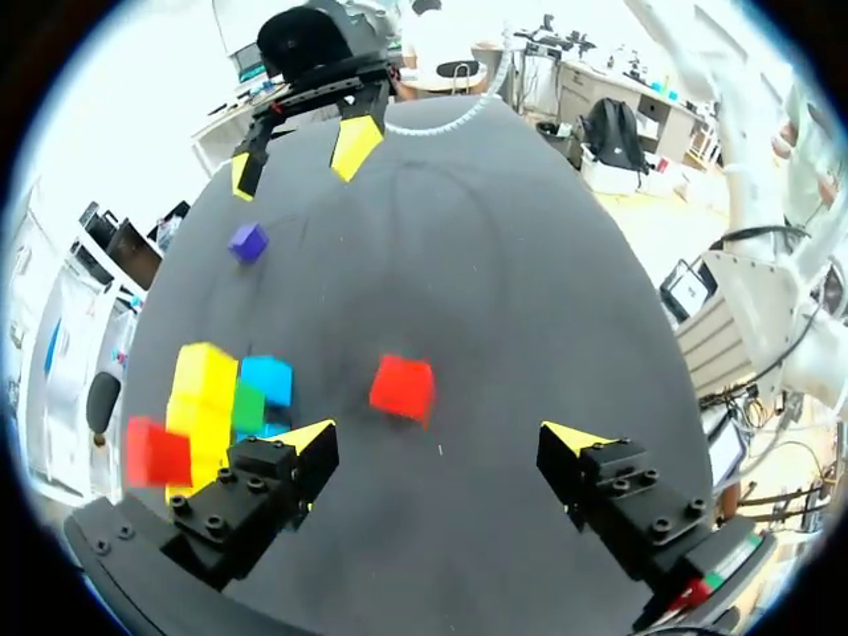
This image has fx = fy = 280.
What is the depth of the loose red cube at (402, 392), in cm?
16.7
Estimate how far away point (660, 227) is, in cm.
123.8
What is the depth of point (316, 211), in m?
0.29
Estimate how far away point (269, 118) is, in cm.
15.8
